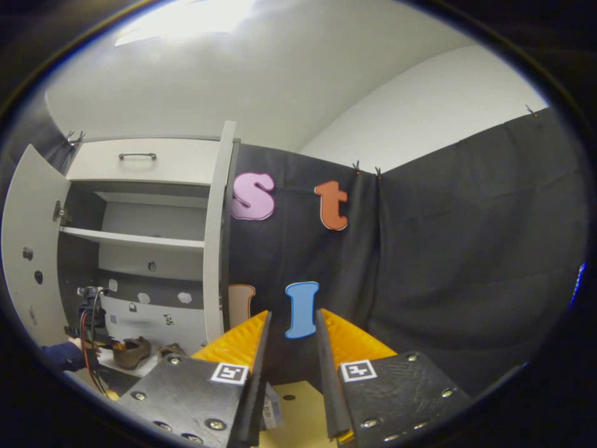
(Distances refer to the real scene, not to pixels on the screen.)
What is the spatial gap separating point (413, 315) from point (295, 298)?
498 millimetres

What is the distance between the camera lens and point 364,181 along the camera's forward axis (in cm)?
102.5

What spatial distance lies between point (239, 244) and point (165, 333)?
0.49 m

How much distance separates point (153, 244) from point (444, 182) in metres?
1.08

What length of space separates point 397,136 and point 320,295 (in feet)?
4.19

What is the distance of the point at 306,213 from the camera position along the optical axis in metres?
0.83

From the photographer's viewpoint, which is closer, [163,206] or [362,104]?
[163,206]

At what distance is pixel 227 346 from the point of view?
0.09 m

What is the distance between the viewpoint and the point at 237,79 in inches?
57.82

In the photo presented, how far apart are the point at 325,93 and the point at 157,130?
221.7 cm

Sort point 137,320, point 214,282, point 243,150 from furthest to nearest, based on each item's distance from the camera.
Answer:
1. point 243,150
2. point 137,320
3. point 214,282

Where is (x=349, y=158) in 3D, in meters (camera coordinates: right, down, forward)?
(0.461, -0.666, 1.683)

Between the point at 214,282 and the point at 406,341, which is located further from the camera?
the point at 406,341

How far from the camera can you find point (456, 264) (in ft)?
1.90

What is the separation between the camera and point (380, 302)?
0.77m

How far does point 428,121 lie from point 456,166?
0.53 m

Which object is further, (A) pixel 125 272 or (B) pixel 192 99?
(B) pixel 192 99

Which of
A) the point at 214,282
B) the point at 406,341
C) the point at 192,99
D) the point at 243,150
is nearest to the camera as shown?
the point at 214,282

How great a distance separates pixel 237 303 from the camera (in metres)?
0.62

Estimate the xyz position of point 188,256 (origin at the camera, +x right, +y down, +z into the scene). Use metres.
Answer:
(-0.394, 0.131, 0.629)

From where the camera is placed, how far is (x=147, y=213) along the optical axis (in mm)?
574

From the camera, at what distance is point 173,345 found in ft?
1.64

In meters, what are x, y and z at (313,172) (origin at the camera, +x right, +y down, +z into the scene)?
(0.071, -0.280, 0.932)
